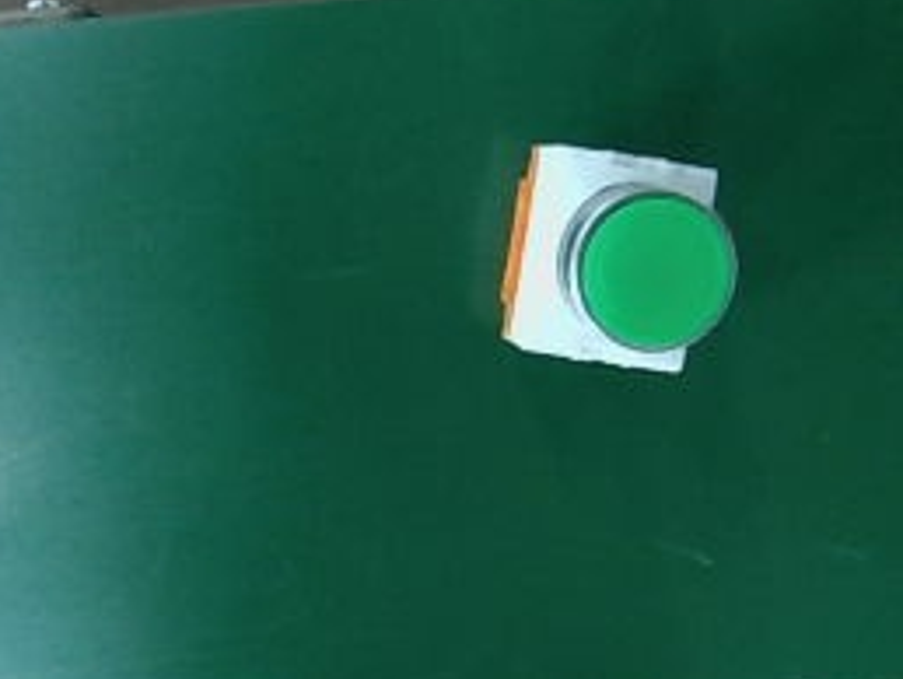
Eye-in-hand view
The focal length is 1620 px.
Input: how wide is the button, more than 5 cm? Write 1 for yes and 0 for no.
Output: 0
